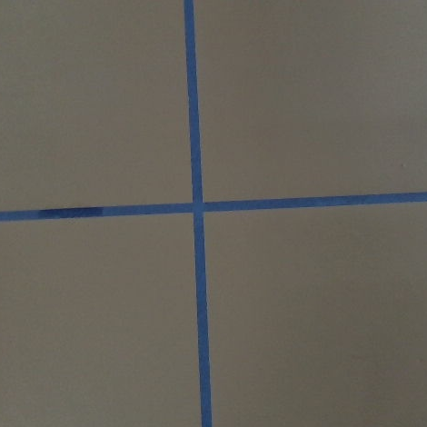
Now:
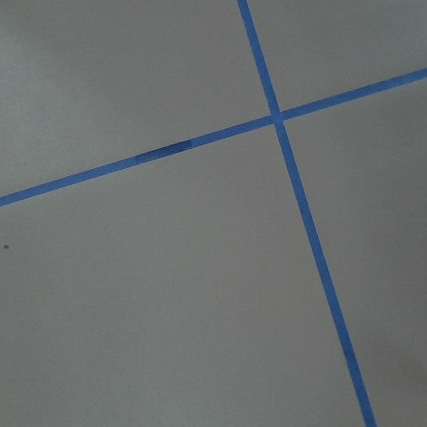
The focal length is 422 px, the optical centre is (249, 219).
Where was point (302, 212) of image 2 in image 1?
[200, 312]
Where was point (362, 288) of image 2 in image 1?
[239, 404]
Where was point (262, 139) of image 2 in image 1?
[176, 225]
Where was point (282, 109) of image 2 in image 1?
[205, 200]
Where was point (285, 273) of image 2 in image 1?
[166, 372]
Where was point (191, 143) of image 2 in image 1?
[102, 211]
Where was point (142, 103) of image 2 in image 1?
[60, 154]
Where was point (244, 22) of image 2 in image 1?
[189, 98]
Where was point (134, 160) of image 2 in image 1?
[36, 214]
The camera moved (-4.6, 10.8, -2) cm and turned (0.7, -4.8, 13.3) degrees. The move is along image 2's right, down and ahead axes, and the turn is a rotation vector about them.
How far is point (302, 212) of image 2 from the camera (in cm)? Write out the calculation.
In image 1: (200, 312)
Lens distortion: small
Corrected for the turn = (200, 312) rotated by (-0.7, 4.8, -13.3) degrees = (258, 322)
Disparity in y = 322 − 212 = 110 px
Pixels from centre = 322 − 219 = 103 px
Depth = (focal length × move down − pixels from centre × move ahead) ÷ disparity = (422 × 10.8 − 103 × (-2)) ÷ 110 = (4557.6 − (-206)) ÷ 110 = 4763.6 ÷ 110 = 43.3 cm
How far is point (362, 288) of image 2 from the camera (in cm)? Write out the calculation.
In image 1: (239, 404)
Lens distortion: small
Corrected for the turn = (239, 404) rotated by (-0.7, 4.8, -13.3) degrees = (318, 404)
Disparity in y = 404 − 288 = 116 px
Pixels from centre = 404 − 219 = 185 px
Depth = (focal length × move down − pixels from centre × move ahead) ÷ disparity = (422 × 10.8 − 185 × (-2)) ÷ 116 = (4557.6 − (-370)) ÷ 116 = 4927.6 ÷ 116 = 42.5 cm
